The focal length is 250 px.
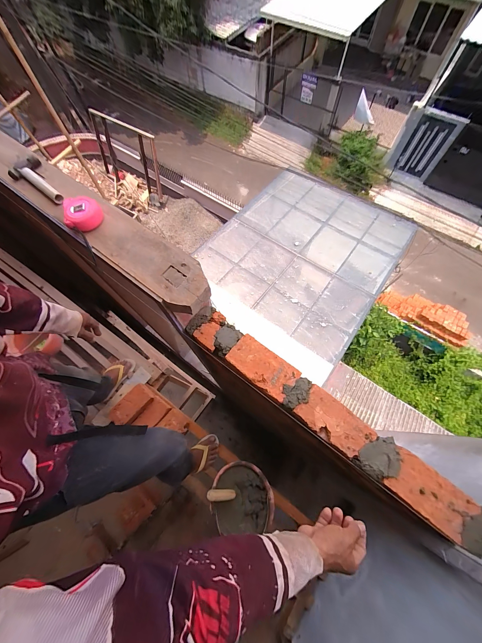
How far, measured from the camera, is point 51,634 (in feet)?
0.580

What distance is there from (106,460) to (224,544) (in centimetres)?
31.5

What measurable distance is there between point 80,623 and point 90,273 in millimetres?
1772

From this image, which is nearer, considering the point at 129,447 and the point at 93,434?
the point at 93,434

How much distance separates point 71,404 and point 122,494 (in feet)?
6.855

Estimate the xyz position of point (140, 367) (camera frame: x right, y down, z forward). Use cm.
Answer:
(-53.9, 24.5, 131.0)

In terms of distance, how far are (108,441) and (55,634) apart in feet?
1.354

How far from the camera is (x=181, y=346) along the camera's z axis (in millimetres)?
2303

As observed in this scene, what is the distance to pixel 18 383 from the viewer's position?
30.3 cm

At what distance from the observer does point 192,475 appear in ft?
3.662

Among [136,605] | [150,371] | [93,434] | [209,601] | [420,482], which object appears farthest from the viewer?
[150,371]

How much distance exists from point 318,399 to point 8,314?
0.706 meters

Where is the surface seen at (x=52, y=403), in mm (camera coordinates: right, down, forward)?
(-364, 158, 468)

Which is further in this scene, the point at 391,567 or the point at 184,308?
the point at 391,567

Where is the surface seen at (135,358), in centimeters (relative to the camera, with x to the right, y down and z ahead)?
(-58.7, 20.3, 135.6)

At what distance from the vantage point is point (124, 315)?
2498 millimetres

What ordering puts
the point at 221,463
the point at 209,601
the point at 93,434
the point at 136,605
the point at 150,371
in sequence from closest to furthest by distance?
the point at 136,605 < the point at 209,601 < the point at 93,434 < the point at 221,463 < the point at 150,371

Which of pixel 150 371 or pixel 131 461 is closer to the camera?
pixel 131 461

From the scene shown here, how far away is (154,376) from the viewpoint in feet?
4.273

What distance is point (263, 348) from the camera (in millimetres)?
702

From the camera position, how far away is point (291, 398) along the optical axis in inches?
25.44

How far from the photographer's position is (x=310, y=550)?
374mm

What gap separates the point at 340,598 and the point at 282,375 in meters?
0.785
